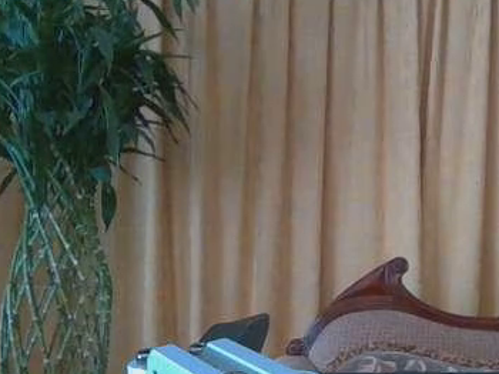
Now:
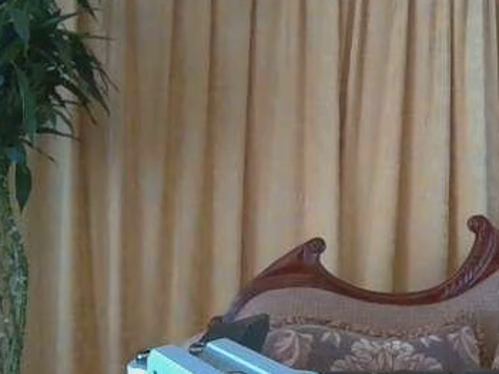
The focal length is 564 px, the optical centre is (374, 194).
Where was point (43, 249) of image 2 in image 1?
[129, 268]
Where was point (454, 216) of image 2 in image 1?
out of view
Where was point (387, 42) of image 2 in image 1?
[468, 51]
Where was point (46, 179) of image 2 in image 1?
[130, 199]
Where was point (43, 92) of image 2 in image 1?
[127, 112]
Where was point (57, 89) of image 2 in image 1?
[141, 109]
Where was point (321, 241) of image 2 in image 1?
[403, 261]
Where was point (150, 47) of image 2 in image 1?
[230, 67]
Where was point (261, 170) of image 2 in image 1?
[340, 188]
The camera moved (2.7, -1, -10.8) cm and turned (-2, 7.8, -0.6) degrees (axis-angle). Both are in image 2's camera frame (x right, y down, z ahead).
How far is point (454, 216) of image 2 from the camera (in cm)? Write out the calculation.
Match in image 1: out of view, so can't triangulate
Depth ~ 245.3 cm
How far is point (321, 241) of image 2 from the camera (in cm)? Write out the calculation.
Match in image 1: (403, 261)
Lens distortion: small
Corrected for the turn = (403, 261) rotated by (2, -7.8, 0.6) degrees = (326, 241)
Disparity in x = 326 - 321 = 5 px, too small to triangulate
Depth ~ 189.9 cm
